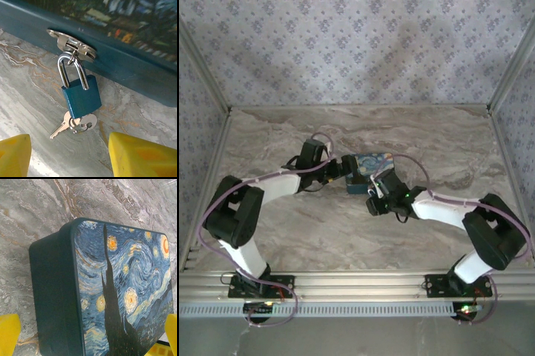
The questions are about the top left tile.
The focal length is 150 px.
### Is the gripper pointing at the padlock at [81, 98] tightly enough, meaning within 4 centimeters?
Yes

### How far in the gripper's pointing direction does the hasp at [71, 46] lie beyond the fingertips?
0.8 centimeters

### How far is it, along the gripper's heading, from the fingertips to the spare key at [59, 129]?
2.7 centimeters

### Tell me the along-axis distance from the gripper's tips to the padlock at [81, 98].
2.3 centimeters

